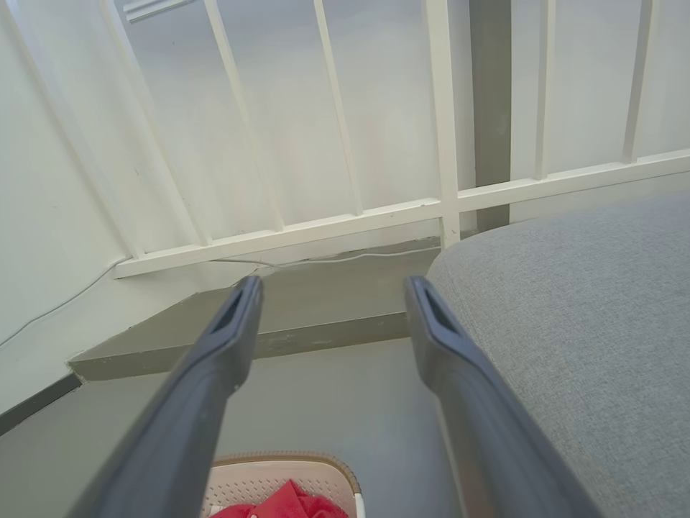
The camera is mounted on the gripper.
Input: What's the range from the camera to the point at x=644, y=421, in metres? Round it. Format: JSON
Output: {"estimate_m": 0.22}
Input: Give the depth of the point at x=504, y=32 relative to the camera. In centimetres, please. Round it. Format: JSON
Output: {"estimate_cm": 80}
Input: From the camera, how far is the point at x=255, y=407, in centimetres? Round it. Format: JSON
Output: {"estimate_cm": 71}
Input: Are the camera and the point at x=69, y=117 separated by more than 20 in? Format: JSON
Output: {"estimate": true}
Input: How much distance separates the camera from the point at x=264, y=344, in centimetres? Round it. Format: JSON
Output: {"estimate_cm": 80}
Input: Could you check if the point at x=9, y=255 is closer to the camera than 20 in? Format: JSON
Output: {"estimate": false}
